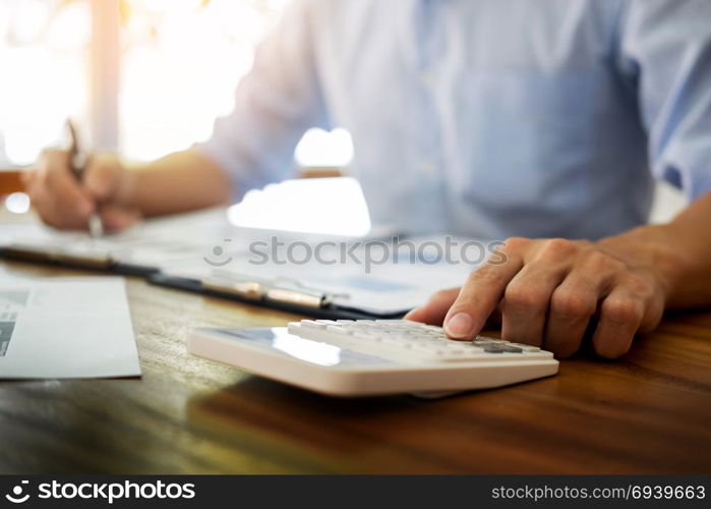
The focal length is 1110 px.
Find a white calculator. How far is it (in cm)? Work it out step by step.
Pixel: (373, 356)
Edge pixels: (187, 347), (556, 369)
Apparent size = √((556 − 187)² + (369 − 347)²) = 370 px
Physical size ≈ 18.6 cm
Depth = focal length × physical size ÷ apparent size = 1110 × 18.6 ÷ 370 = 55.8 cm
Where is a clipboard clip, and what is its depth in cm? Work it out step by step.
Pixel: (269, 290)
Edge pixels: (200, 280), (339, 295)
Apparent size = √((339 − 200)² + (295 − 280)²) = 140 px
Physical size ≈ 9.1 cm
Depth = focal length × physical size ÷ apparent size = 1110 × 9.1 ÷ 140 = 72.2 cm
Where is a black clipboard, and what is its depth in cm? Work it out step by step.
Pixel: (270, 302)
Edge pixels: (147, 278), (400, 317)
Apparent size = √((400 − 147)² + (317 − 278)²) = 256 px
Physical size ≈ 16.6 cm
Depth = focal length × physical size ÷ apparent size = 1110 × 16.6 ÷ 256 = 72.0 cm
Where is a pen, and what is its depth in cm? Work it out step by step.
Pixel: (78, 173)
Edge pixels: (67, 120), (98, 236)
Apparent size = √((98 − 67)² + (236 − 120)²) = 120 px
Physical size ≈ 12.2 cm
Depth = focal length × physical size ÷ apparent size = 1110 × 12.2 ÷ 120 = 112.8 cm
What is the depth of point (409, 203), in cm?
122.6
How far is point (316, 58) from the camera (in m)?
1.36
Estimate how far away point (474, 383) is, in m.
0.57
